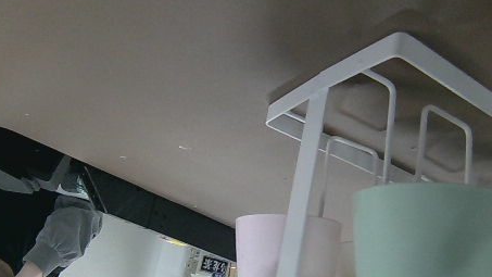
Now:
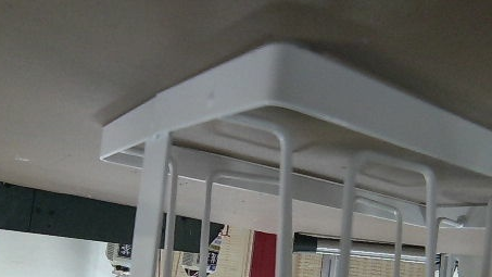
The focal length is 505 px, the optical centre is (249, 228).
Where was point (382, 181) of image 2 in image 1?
[437, 167]
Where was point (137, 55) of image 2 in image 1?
[325, 42]
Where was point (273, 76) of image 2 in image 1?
[396, 45]
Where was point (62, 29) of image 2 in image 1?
[297, 24]
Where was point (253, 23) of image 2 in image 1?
[391, 20]
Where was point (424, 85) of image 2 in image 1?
[465, 61]
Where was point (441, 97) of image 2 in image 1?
[474, 71]
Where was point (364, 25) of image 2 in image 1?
[440, 22]
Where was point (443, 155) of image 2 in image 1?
[475, 103]
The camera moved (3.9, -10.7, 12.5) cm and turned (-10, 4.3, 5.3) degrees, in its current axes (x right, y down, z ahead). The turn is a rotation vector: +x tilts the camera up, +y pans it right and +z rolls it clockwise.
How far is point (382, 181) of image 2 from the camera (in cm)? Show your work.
In image 1: (437, 167)
Lens distortion: small
Corrected for the turn = (437, 167) rotated by (10, -4.3, -5.3) degrees = (391, 62)
Parallax in y = 62 - 181 = -119 px
Pixels from centre = 62 - 228 = -166 px
Depth = (focal length · move down - pixels from centre · move ahead) / parallax = (505 · (-10.7) - (-166) · 12.5) / (-119) = (-5403.5 - (-2075)) / (-119) = -3328.5 / (-119) = 28.0 cm
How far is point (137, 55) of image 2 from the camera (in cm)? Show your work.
In image 1: (325, 42)
Lens distortion: small
Corrected for the turn = (325, 42) rotated by (10, -4.3, -5.3) degrees = (268, -69)
Parallax in x = 268 - 137 = 131 px
Pixels from centre = 268 - 249 = 19 px
Depth = (focal length · move right - pixels from centre · move ahead) / parallax = (505 · 3.9 - 19 · 12.5) / 131 = (1969.5 - 237.5) / 131 = 1732 / 131 = 13.2 cm
